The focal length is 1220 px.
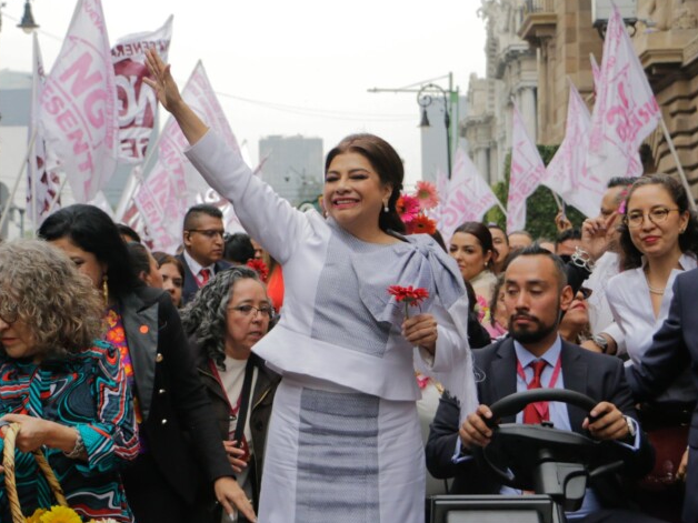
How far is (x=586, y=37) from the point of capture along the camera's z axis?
45731 millimetres

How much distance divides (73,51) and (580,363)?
25.6 feet

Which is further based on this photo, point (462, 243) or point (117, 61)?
point (117, 61)

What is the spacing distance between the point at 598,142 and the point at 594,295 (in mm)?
6580

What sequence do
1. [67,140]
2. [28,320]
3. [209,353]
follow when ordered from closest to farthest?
[28,320], [209,353], [67,140]

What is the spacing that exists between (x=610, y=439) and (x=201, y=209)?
6.69 metres

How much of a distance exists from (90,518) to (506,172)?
40.4 meters

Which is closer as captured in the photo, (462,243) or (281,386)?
(281,386)

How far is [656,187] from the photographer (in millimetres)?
6013

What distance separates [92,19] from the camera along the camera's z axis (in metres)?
11.7

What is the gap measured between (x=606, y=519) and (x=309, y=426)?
4.13 feet

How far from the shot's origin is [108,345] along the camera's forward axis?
4390 mm

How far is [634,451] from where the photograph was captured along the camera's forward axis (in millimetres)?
4386

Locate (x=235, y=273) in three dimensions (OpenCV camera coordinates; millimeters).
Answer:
(-591, 63, 6332)

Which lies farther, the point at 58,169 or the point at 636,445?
the point at 58,169

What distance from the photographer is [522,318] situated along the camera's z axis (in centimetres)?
510

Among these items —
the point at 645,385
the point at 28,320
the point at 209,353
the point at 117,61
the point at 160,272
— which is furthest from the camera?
the point at 117,61

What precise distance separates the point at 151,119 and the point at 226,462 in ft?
28.0

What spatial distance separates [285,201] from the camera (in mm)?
4490

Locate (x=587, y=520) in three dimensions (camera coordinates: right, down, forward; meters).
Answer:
(0.91, 0.99, 4.68)

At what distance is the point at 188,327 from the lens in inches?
247

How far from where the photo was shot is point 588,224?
9.03 metres

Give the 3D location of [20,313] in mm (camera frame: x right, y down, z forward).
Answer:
(-1101, 175, 4073)
